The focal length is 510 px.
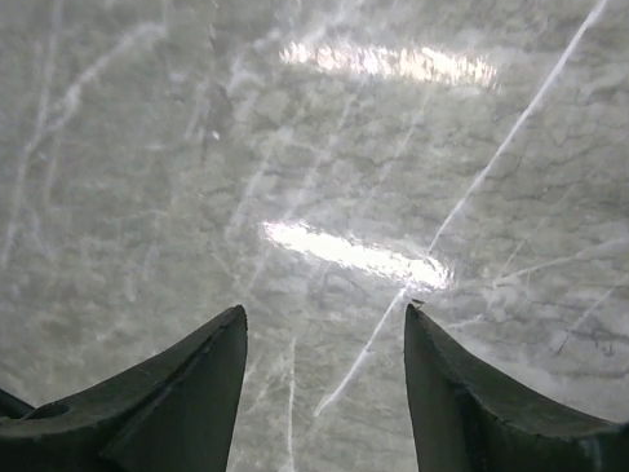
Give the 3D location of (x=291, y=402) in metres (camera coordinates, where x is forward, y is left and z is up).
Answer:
(0.307, 0.014, -0.102)

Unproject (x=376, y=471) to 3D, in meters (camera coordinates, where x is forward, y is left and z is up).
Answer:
(0.286, -0.036, -0.136)

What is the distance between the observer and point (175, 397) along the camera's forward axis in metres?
0.088

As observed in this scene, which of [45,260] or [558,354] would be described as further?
[45,260]

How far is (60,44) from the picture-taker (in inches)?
13.74

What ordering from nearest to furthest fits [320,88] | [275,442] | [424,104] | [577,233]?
[577,233]
[424,104]
[320,88]
[275,442]

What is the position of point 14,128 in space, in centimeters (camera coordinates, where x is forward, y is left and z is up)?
(38.6, 22.1, 7.9)

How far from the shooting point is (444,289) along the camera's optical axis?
249mm

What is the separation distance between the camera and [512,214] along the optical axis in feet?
0.750

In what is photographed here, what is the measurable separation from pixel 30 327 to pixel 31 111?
0.566 ft

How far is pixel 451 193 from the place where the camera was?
241 millimetres

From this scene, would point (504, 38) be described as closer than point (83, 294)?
Yes

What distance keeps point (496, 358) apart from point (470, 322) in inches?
0.85

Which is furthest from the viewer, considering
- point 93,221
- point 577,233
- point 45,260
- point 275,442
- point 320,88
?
point 45,260

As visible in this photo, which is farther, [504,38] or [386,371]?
[386,371]

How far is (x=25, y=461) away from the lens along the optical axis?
0.048 m

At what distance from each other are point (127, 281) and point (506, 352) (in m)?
0.253

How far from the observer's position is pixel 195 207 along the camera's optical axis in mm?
316

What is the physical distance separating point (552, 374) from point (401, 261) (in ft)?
0.294

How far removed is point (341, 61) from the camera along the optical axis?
0.257 metres

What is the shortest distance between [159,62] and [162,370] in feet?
0.850

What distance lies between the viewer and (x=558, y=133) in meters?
0.215

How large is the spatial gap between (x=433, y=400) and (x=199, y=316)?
0.832 ft
